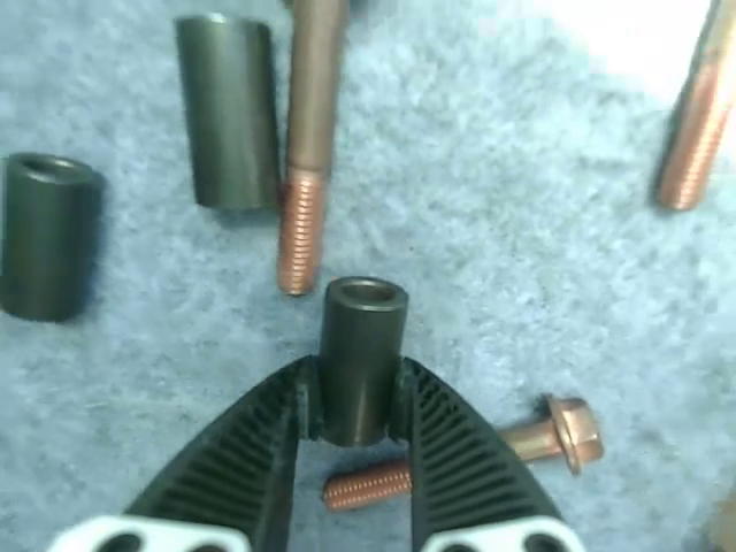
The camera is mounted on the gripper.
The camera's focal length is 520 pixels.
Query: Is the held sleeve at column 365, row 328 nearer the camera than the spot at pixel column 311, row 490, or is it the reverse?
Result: the held sleeve at column 365, row 328
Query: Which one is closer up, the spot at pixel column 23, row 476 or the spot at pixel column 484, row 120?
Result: the spot at pixel column 484, row 120
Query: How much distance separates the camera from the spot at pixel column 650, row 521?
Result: approximately 148 mm
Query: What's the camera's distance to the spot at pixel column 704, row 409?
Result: approximately 134 mm
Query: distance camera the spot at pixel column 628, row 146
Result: approximately 111 mm
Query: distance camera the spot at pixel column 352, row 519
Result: approximately 151 mm
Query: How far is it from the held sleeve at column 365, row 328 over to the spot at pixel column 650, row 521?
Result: approximately 108 mm
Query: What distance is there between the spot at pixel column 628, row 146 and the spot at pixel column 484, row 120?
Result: approximately 31 mm
